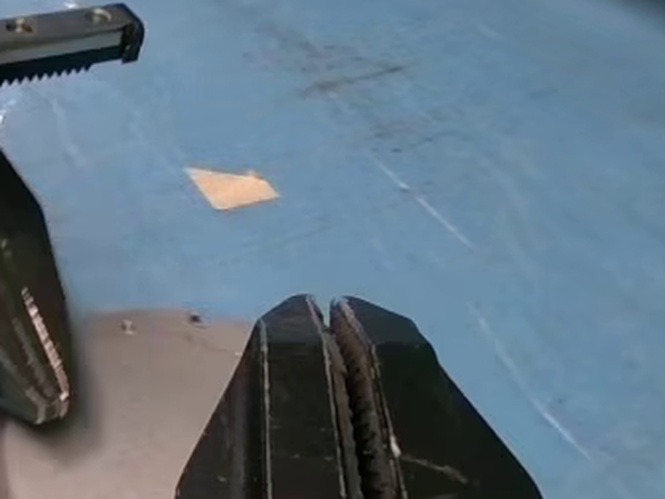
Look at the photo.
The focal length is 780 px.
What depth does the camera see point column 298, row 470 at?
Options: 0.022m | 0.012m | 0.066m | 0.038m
0.066m
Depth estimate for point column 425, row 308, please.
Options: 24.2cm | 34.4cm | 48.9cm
24.2cm
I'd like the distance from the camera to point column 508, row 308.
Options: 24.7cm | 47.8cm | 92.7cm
24.7cm
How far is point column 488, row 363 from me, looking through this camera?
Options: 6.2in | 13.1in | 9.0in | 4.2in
9.0in
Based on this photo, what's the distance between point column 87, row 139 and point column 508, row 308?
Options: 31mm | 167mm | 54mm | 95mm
167mm
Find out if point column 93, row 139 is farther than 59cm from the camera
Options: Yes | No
No
